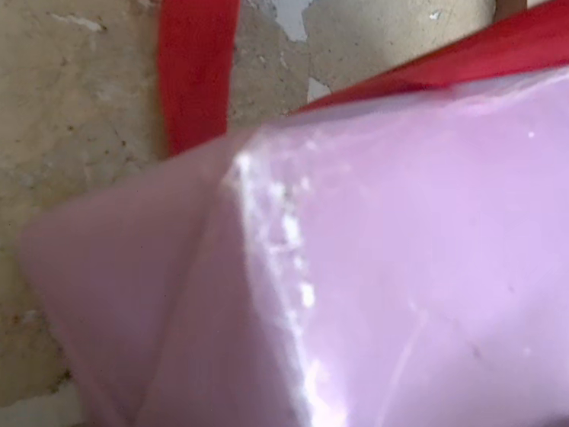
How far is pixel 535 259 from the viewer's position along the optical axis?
8.7 centimetres

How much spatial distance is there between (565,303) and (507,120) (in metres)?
0.034

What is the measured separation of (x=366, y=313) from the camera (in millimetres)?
65

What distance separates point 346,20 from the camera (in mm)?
173

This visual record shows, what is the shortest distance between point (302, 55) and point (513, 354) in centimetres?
11.1

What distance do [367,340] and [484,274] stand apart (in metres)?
0.026

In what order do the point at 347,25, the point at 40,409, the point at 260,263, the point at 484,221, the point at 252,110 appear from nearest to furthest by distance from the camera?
the point at 260,263
the point at 484,221
the point at 40,409
the point at 252,110
the point at 347,25

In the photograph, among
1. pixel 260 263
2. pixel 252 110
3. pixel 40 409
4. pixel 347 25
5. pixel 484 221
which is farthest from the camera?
pixel 347 25

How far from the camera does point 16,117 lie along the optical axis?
4.56 inches

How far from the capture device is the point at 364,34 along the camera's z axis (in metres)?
0.178

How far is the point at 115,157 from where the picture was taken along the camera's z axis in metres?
0.126

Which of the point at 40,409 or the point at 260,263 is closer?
the point at 260,263

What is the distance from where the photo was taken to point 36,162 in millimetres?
117

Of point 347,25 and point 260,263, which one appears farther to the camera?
point 347,25

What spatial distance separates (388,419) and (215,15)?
0.375ft

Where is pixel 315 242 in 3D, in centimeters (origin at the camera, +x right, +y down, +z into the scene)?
(0.4, 0.3, 6.2)

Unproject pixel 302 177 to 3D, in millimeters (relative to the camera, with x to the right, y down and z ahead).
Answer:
(3, -4, 61)

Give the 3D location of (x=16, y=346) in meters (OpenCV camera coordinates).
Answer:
(-0.052, 0.024, 0.112)

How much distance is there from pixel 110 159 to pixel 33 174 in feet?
0.052

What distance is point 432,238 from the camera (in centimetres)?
7.3

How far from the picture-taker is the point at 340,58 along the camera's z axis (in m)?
0.170

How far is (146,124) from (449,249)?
8.5 cm

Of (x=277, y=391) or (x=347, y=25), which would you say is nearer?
(x=277, y=391)
